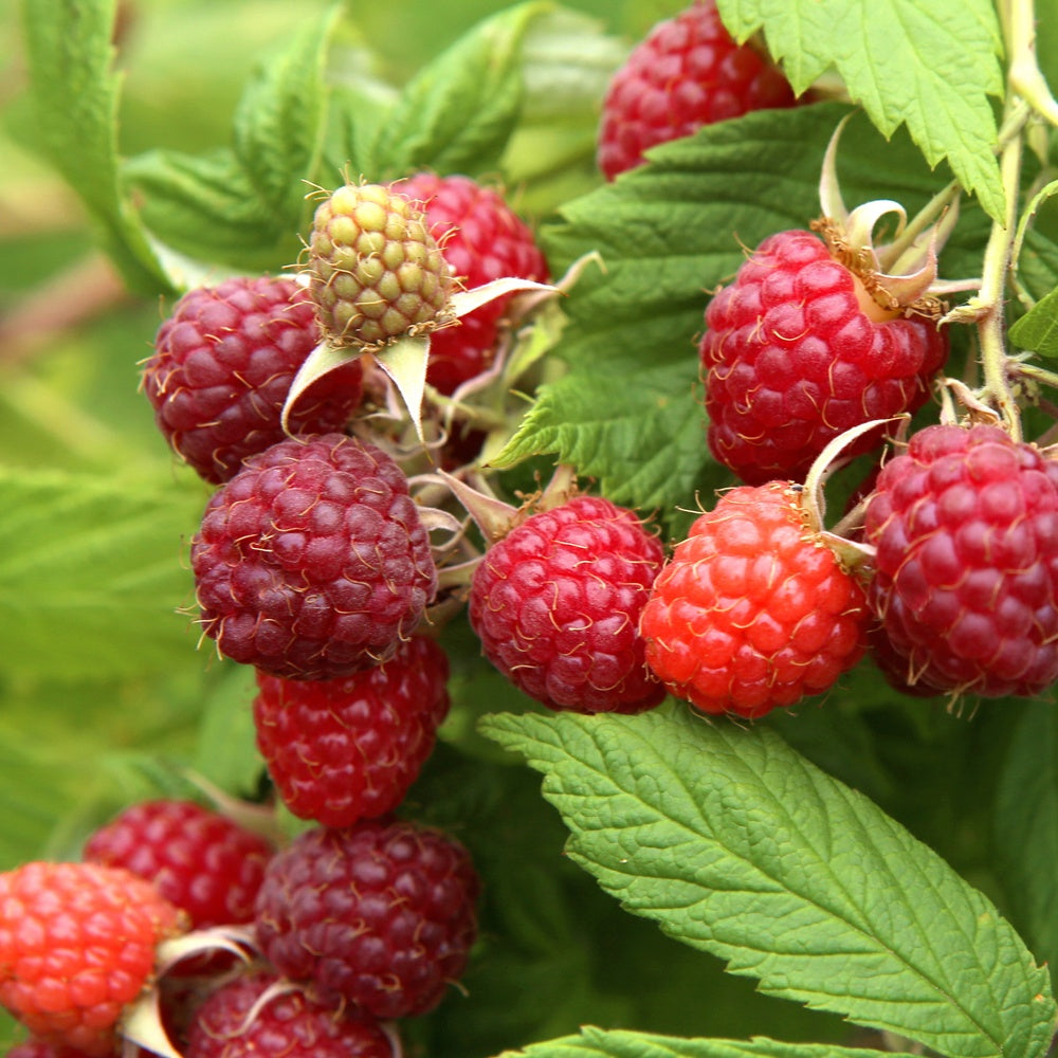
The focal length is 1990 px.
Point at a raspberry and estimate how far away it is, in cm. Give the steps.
Position in the image: (805, 360)
Opposite edges: (710, 432), (879, 309)
Size in pixels = √((879 - 710)² + (432 - 309)²) = 209 px
True size ≈ 1.8 cm
Depth = focal length × true size / size in pixels = 1990 × 1.8 / 209 = 17.1 cm
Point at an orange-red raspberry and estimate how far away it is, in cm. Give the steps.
Position in the image: (752, 608)
Opposite edges: (706, 710), (801, 494)
Size in pixels = √((801 - 706)² + (710 - 494)²) = 236 px
True size ≈ 1.9 cm
Depth = focal length × true size / size in pixels = 1990 × 1.9 / 236 = 16.0 cm
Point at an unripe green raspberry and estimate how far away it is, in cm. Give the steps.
Position in the image: (375, 267)
Opposite edges: (351, 184), (396, 336)
Size in pixels = √((396 - 351)² + (336 - 184)²) = 159 px
True size ≈ 1.3 cm
Depth = focal length × true size / size in pixels = 1990 × 1.3 / 159 = 16.3 cm
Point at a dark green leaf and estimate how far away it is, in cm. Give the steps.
Position in the image: (675, 277)
Opposite edges: (506, 463), (840, 108)
Size in pixels = √((840 - 506)² + (463 - 108)²) = 487 px
True size ≈ 4.6 cm
Depth = focal length × true size / size in pixels = 1990 × 4.6 / 487 = 18.8 cm
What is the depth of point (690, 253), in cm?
19.0
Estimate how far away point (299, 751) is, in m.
0.175
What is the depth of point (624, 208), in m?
0.189
